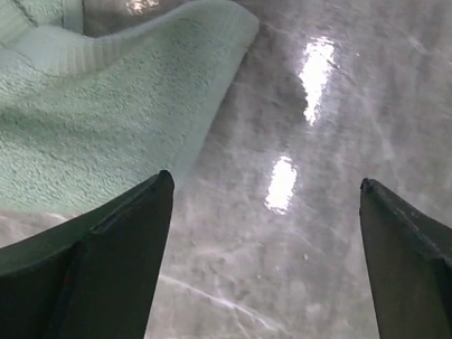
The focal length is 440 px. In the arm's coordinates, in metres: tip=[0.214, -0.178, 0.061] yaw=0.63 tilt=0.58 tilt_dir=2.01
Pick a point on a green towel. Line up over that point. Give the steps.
Green towel: pixel (49, 119)
Where the gripper would land: (256, 137)
Offset right in the picture ~ -0.088 m
Offset up in the picture ~ 0.011 m
Picture right, in the arm's axes = (cos(yaw), sin(yaw)) = (cos(0.63), sin(0.63)) = (0.808, 0.589)
Picture up, in the arm's axes = (-sin(yaw), cos(yaw)) = (-0.589, 0.808)
Move = offset right * picture right + offset up * picture up = -0.088 * (0.808, 0.589) + 0.011 * (-0.589, 0.808) = (-0.078, -0.043) m
Goal = tip + move = (0.214, -0.178) + (-0.078, -0.043) = (0.136, -0.221) m
Length of the move = sqrt((-0.078)**2 + (-0.043)**2) = 0.089 m
Already lined up (within 0.02 m)? 0.089 >= 0.02, so no
